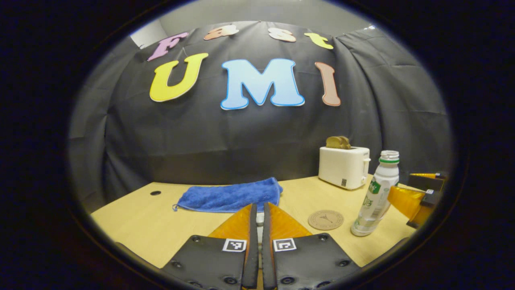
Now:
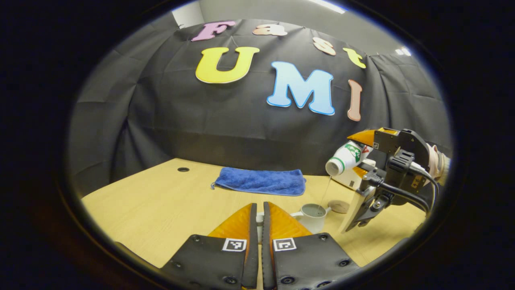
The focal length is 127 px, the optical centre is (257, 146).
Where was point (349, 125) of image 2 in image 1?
[329, 112]
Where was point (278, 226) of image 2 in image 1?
on the gripper
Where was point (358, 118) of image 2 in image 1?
[337, 102]
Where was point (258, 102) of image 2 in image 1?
[213, 110]
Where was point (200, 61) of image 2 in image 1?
[153, 80]
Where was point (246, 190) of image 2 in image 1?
[208, 210]
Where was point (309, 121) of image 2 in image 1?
[276, 117]
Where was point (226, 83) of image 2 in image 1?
[177, 98]
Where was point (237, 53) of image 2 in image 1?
[186, 63]
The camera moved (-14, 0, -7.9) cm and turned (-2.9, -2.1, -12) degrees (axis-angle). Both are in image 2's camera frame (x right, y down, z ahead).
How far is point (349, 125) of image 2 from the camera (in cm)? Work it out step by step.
In image 1: (329, 112)
Lens distortion: too large to triangulate
Depth ~ 61.5 cm
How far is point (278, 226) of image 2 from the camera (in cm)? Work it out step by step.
In image 1: it moves with the camera, so can't triangulate
Depth ~ 8.4 cm
